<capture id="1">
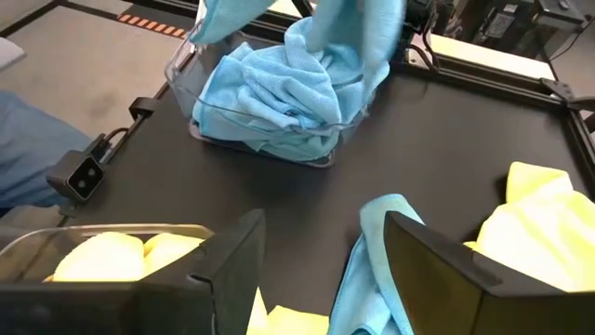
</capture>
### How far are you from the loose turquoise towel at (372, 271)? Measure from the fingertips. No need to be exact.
26 cm

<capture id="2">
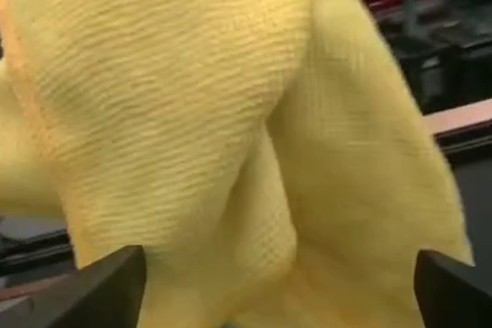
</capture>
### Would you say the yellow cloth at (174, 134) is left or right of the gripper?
Left

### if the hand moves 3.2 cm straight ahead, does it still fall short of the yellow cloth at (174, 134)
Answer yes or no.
No

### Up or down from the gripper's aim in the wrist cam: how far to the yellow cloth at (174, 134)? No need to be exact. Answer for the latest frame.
Up by 3 cm

